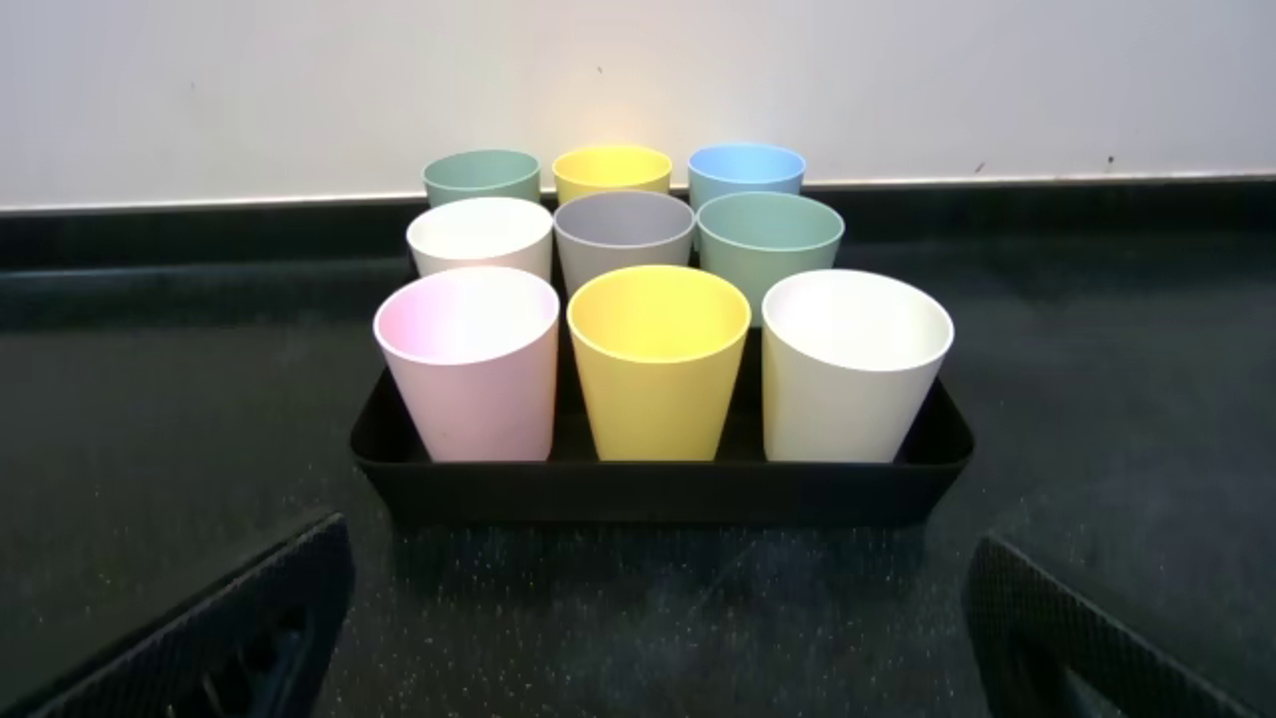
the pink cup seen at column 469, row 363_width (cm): 7
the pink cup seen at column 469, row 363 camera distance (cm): 24
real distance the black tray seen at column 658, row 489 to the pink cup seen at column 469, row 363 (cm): 10
